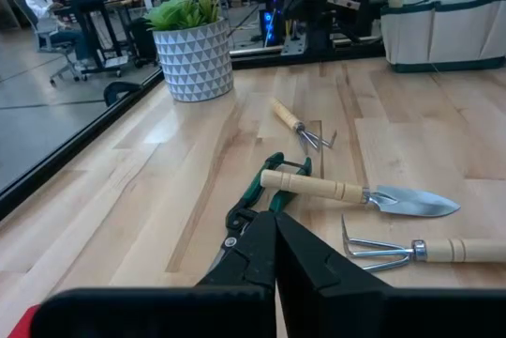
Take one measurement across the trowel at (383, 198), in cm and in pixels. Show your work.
True size: about 17.5 cm
Opposite edges: (260, 182), (458, 208)
Size in the image = sqrt((458 - 260)^2 + (208 - 182)^2) = 200 px
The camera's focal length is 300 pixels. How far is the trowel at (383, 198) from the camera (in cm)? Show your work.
Depth = focal length * true size / size in the image = 300 * 17.5 / 200 = 26.2 cm
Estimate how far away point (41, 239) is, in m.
0.31
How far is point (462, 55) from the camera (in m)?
0.49
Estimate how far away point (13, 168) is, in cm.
244.4
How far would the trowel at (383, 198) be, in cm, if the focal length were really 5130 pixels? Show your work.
Depth = focal length * true size / size in the image = 5130 * 17.5 / 200 = 448.9 cm
